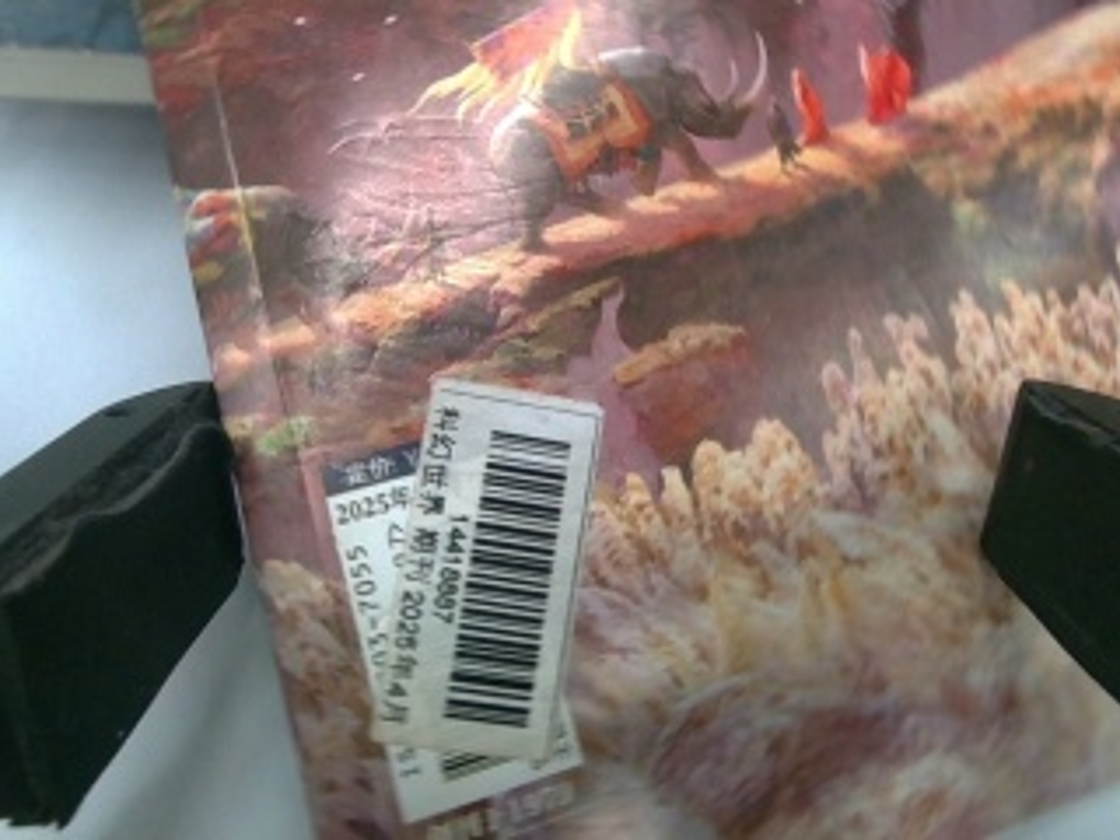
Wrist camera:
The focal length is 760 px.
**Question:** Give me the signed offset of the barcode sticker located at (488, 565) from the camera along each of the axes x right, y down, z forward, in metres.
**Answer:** [-0.008, 0.016, 0.082]

